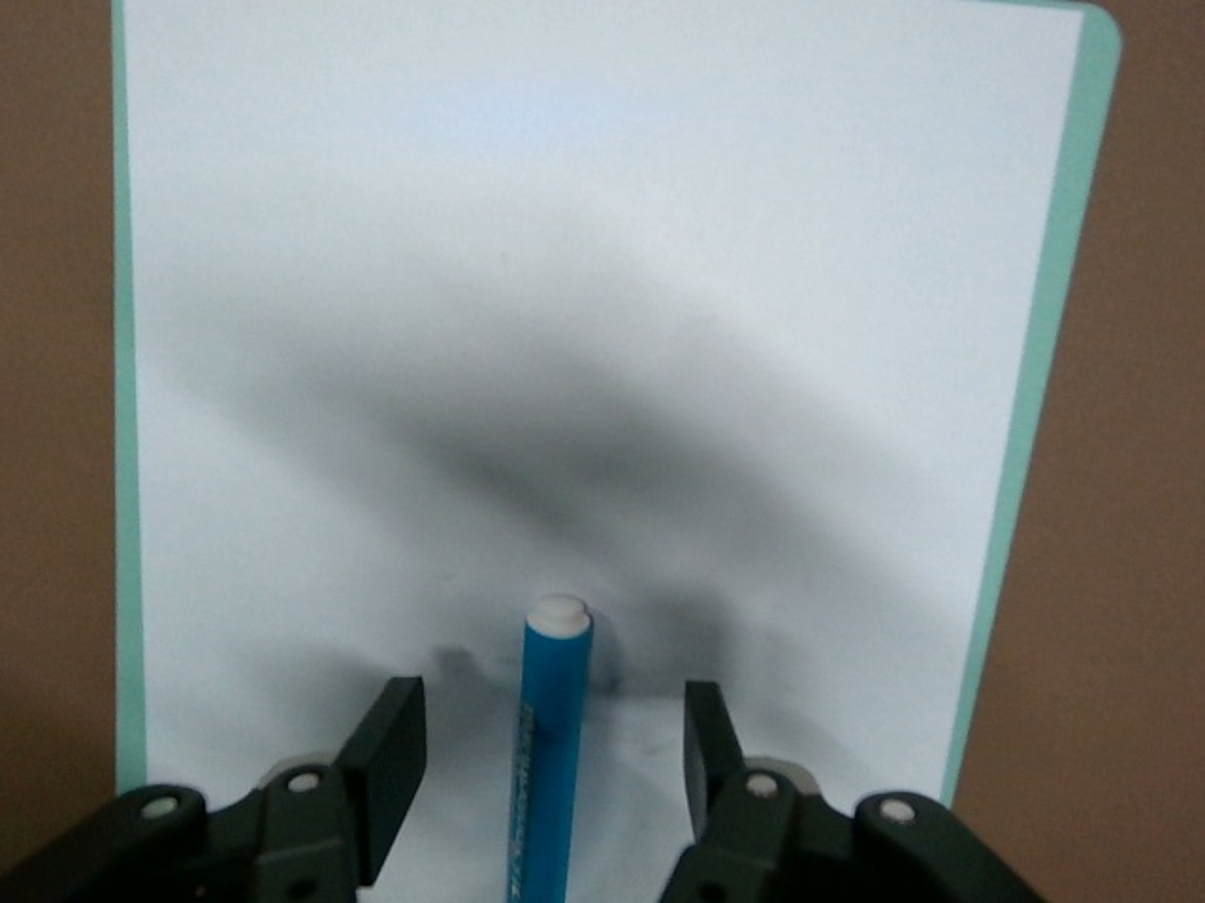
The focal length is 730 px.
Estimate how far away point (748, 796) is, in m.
0.11
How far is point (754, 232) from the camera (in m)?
0.17
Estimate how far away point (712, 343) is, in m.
0.17
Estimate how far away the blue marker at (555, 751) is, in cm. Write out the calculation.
Physical size ≈ 1.6 cm
Edges: (515, 747), (578, 754)
Apparent size = √((578 - 515)² + (754 - 747)²) = 63 px
Depth = focal length × physical size / apparent size = 730 × 1.6 / 63 = 18.5 cm
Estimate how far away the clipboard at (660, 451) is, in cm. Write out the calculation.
Physical size ≈ 22.2 cm
Edges: (117, 451), (1030, 451)
Apparent size = 1030 - 117 = 913 px
Depth = focal length × physical size / apparent size = 730 × 22.2 / 913 = 17.8 cm
